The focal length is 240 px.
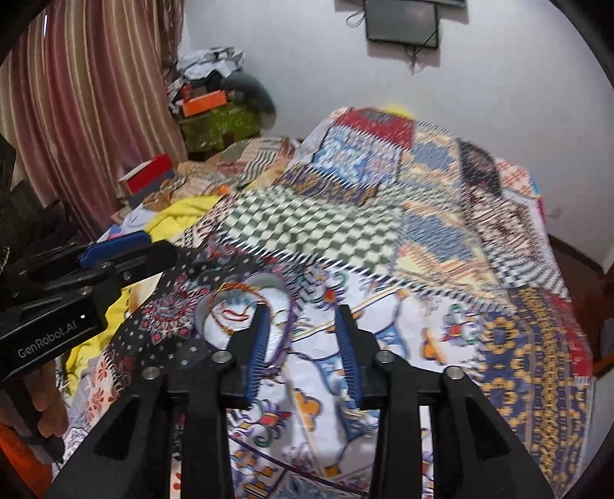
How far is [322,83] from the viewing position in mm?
1222

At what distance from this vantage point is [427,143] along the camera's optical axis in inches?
22.27

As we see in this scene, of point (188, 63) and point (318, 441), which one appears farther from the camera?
point (188, 63)

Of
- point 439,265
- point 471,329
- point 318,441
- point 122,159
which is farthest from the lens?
point 122,159

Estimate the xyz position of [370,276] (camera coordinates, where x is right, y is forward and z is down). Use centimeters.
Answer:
(7.4, 24.0, 2.3)

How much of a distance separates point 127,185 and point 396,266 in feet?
3.83

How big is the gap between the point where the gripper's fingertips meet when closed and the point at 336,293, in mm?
113

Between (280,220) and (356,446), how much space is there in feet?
0.94

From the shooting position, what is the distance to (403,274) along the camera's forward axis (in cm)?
23.7

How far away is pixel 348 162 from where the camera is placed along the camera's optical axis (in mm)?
542

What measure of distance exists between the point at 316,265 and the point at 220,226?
0.15 meters

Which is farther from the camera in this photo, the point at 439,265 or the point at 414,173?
the point at 414,173

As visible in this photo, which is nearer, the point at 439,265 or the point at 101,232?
the point at 439,265

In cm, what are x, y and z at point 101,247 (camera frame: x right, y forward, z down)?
(-14.7, 13.1, -0.4)

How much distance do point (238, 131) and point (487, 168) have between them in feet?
4.90

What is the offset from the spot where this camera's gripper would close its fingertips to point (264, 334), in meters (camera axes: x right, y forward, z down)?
(-0.017, -0.028, -0.001)

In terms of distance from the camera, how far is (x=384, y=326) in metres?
0.21

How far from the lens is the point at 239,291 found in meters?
0.23

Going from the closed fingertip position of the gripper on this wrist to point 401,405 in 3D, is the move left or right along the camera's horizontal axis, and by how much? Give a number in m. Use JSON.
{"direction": "right", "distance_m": 0.028}

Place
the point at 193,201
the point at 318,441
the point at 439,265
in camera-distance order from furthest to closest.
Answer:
the point at 193,201
the point at 439,265
the point at 318,441

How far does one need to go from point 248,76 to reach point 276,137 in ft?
2.41

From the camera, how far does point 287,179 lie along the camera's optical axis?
50.2 cm

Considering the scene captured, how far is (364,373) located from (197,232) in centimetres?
34.1

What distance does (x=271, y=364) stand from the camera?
0.607 ft

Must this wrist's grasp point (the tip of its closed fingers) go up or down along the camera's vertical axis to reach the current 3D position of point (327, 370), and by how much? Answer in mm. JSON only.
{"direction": "down", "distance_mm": 72}

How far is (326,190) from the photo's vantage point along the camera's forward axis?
0.50 metres

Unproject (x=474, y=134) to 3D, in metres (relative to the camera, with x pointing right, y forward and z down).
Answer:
(1.014, 0.960, -0.692)
